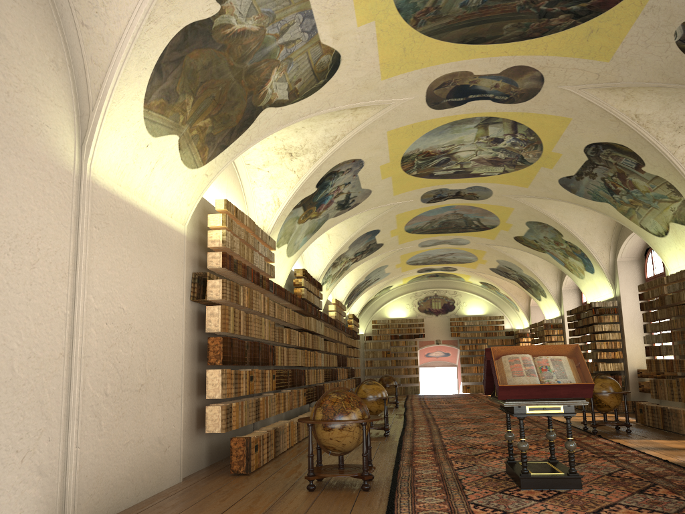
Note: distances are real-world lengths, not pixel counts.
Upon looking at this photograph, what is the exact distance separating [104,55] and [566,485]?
26.2 ft

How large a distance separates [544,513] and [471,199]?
15.2m

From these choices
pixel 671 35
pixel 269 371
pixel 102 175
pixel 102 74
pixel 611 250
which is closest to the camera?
pixel 102 74

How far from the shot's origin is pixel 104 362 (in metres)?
7.28

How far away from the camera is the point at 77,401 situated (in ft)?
21.8

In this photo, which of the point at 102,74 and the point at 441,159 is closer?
the point at 102,74

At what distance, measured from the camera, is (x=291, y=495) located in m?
8.20

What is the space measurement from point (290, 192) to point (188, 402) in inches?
235

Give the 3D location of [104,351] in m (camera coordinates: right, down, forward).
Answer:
(-2.92, 1.02, 7.29)

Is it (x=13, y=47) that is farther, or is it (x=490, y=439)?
(x=490, y=439)

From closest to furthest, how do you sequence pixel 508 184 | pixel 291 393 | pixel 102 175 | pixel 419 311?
pixel 102 175 < pixel 291 393 < pixel 508 184 < pixel 419 311

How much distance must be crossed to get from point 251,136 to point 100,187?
386 centimetres

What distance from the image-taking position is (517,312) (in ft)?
126

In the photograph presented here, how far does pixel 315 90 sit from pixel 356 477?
6.67 meters

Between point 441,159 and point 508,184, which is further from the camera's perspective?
point 508,184

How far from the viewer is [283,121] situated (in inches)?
437

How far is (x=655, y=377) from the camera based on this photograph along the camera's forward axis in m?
18.8

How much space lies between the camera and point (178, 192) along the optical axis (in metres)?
9.54

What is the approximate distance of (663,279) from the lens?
1516 centimetres

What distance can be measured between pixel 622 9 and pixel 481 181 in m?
9.36

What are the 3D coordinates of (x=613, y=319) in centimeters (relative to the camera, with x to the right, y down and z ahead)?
(950, 177, 2077)

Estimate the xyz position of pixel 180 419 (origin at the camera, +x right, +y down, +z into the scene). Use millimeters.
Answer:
(-2609, 2428, 9577)

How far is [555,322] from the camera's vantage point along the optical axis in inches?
1125
